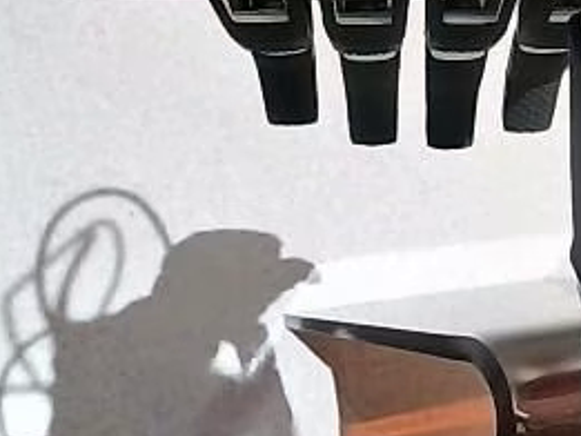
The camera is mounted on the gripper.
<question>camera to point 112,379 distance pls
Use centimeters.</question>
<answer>Approximately 57 centimeters.</answer>
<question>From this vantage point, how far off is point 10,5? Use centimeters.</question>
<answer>Approximately 62 centimeters.</answer>
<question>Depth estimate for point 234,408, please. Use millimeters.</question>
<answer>Approximately 577 millimeters.</answer>
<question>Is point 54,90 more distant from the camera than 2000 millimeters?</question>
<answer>No.</answer>
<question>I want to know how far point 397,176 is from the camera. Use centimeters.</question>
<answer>Approximately 65 centimeters.</answer>
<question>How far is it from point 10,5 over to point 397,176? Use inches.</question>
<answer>Approximately 14 inches.</answer>
